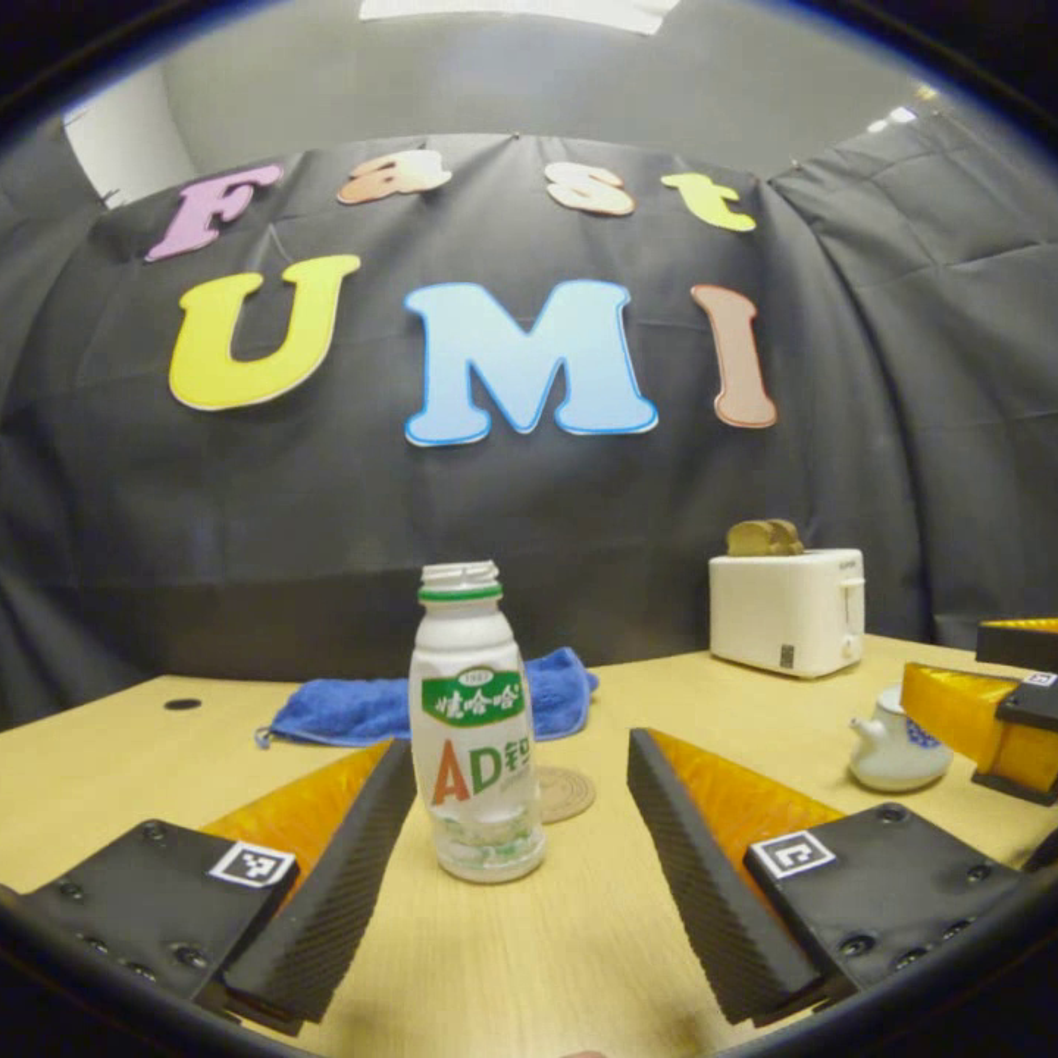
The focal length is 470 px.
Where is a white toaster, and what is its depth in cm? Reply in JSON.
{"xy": [783, 597], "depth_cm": 50.1}
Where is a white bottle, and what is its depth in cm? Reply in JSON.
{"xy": [470, 703], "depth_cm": 20.0}
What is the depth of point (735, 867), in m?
0.07
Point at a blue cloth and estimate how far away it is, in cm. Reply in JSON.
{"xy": [340, 710], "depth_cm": 44.1}
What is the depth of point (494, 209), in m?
0.68
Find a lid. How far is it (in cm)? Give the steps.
Pixel: (457, 582)
Edges: (422, 584), (497, 578)
Span in pixels = sqrt((497 - 422)^2 + (584 - 578)^2) = 75 px
Real span ≈ 3.5 cm
Depth = focal length * real span / span in pixels = 470 * 3.5 / 75 = 21.9 cm
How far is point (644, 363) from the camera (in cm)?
67.4
